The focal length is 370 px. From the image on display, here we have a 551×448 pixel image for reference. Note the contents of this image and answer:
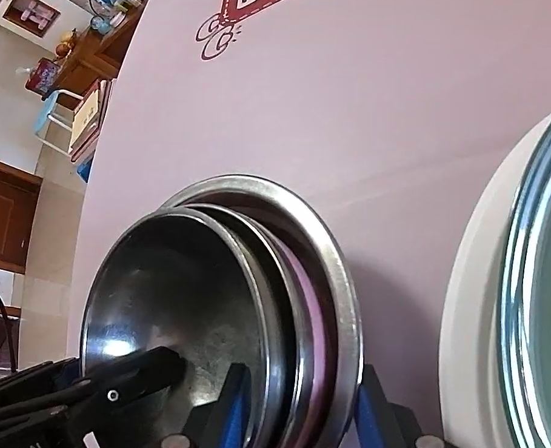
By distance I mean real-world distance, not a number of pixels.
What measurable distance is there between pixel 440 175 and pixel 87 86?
253.5 centimetres

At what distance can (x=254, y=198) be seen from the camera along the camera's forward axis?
14.7 cm

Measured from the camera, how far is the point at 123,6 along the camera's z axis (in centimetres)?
188.2

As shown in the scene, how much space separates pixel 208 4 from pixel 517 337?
431 mm

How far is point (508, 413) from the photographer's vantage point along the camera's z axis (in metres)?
0.082

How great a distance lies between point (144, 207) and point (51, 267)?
2482 millimetres

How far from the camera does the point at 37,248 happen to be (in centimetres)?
257.7

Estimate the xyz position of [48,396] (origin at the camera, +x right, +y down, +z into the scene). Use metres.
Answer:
(-0.092, 0.064, 0.115)

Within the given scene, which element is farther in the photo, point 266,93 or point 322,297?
point 266,93

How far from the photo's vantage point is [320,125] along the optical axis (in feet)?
0.700

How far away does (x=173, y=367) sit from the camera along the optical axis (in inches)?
6.06

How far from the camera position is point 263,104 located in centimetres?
24.9

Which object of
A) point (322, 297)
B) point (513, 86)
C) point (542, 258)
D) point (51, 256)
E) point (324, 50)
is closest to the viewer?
point (542, 258)

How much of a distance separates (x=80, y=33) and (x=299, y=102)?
265.2cm

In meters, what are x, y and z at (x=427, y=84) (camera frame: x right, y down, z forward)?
(0.080, -0.079, 0.181)

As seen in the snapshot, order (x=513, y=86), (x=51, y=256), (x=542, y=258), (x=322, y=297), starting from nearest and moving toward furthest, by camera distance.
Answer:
1. (x=542, y=258)
2. (x=322, y=297)
3. (x=513, y=86)
4. (x=51, y=256)

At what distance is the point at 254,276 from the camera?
0.365 feet

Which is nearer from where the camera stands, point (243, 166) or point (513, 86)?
point (513, 86)

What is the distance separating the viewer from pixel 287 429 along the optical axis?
9.9 centimetres

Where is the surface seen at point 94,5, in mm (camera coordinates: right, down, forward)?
(-1226, -1518, 1974)

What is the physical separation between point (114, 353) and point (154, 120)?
0.788ft

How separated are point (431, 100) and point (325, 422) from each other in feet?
0.532

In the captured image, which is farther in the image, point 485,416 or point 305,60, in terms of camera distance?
point 305,60
